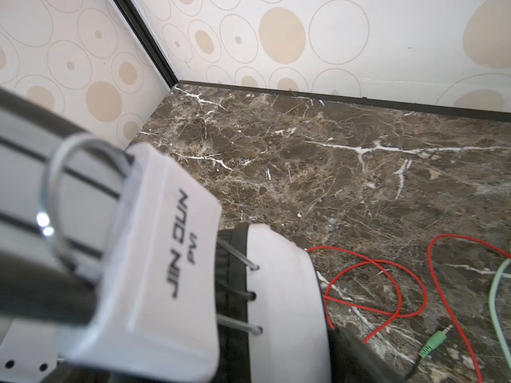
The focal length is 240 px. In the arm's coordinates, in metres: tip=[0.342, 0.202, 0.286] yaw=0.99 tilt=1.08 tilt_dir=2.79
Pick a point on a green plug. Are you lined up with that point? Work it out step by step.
Green plug: pixel (439, 337)
Spot straight below the gripper: (218, 341)
Error right in the picture: about 0.151 m
Error up in the picture: about 0.016 m
Picture right, in the arm's axes = (cos(yaw), sin(yaw)) = (cos(0.99), sin(0.99)) = (0.549, 0.836)
Picture up, in the arm's axes = (-sin(yaw), cos(yaw)) = (-0.836, 0.549)
Move = error right * picture right + error up * picture up = 0.151 * (0.549, 0.836) + 0.016 * (-0.836, 0.549) = (0.070, 0.135) m
Goal = tip + move = (0.342, 0.202) + (0.070, 0.135) = (0.412, 0.337) m
Length of the move = sqrt(0.070^2 + 0.135^2) = 0.152 m
Lined up (within 0.02 m)? 0.152 >= 0.02, so no
